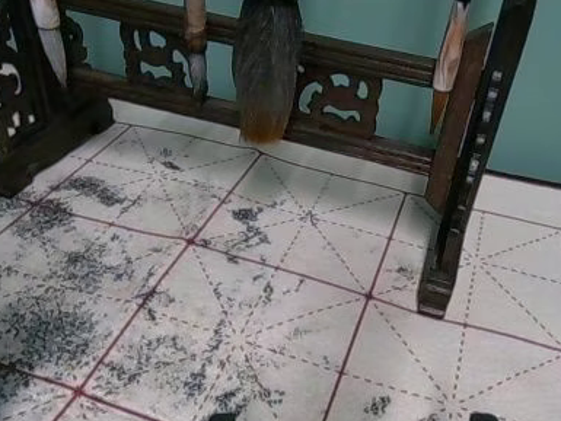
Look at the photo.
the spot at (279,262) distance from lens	302 millimetres
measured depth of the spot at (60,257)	302 millimetres
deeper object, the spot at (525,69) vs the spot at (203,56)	the spot at (525,69)
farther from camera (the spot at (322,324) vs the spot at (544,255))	the spot at (544,255)
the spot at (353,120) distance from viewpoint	288 millimetres
